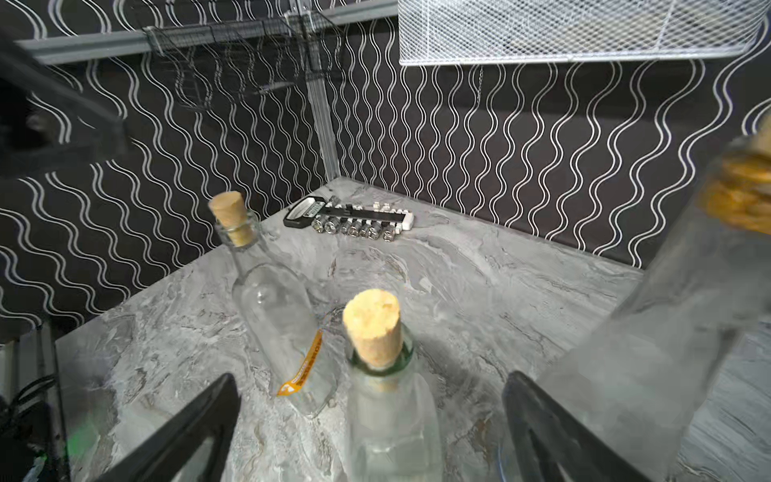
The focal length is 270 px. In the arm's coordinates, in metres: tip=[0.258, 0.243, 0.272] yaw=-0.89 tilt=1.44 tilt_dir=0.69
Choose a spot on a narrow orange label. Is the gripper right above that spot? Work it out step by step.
Narrow orange label: pixel (306, 364)
Going straight down, the gripper lands: below the picture
Error right in the picture ≈ -0.090 m
Error up in the picture ≈ 0.116 m
Picture right, in the arm's axes = (cos(yaw), sin(yaw)) = (cos(-0.89), sin(-0.89)) = (0.629, -0.777)
Picture up, in the arm's axes = (-sin(yaw), cos(yaw)) = (0.777, 0.629)
Move = error right × picture right + error up × picture up = -0.090 × (0.629, -0.777) + 0.116 × (0.777, 0.629) = (0.034, 0.143) m
New position = tip + move = (0.258, 0.243) + (0.034, 0.143) = (0.292, 0.386) m
Distance to move = √(0.034² + 0.143²) = 0.147 m
Lined up (within 0.02 m)? 0.147 ≥ 0.02, so no
